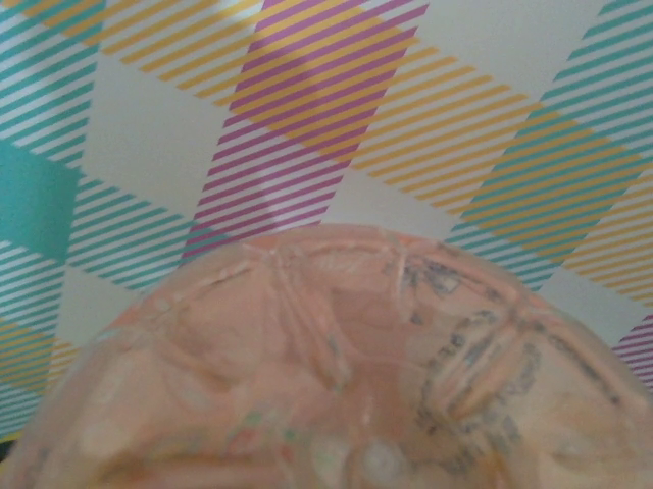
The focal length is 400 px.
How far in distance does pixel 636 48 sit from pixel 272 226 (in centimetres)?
25.0

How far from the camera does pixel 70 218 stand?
1.012 ft

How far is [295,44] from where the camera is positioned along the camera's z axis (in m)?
0.241

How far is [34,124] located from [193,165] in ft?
0.372

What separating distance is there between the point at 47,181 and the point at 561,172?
1.199 ft

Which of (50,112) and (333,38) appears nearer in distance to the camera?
(333,38)

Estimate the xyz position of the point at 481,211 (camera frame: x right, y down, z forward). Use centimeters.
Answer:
(11.2, -2.4, 28.2)

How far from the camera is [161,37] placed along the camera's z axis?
0.803 feet

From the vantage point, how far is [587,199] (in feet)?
0.894

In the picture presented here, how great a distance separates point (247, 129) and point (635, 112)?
24.4 centimetres

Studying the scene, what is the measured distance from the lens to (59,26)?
24.6 centimetres

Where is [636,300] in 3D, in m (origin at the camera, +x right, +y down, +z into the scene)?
(0.243, 0.042, 0.306)

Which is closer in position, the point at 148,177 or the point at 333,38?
the point at 333,38

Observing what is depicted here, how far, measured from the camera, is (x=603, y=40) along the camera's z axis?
0.229 meters

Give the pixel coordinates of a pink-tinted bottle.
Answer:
[337,378]

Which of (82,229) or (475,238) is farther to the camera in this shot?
(82,229)

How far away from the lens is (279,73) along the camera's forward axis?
0.250m

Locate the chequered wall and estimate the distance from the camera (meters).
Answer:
[307, 122], 0.262 meters

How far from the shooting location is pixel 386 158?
0.270 metres
